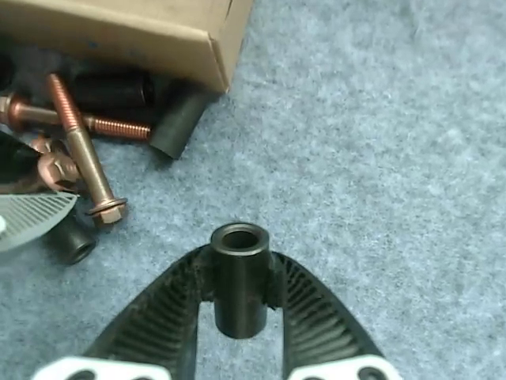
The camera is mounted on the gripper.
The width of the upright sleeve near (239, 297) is 0.8 inches.
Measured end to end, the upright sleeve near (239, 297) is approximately 1.6 inches.
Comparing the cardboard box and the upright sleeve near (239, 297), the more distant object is the cardboard box.
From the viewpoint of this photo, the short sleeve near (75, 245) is 6.6 inches away.
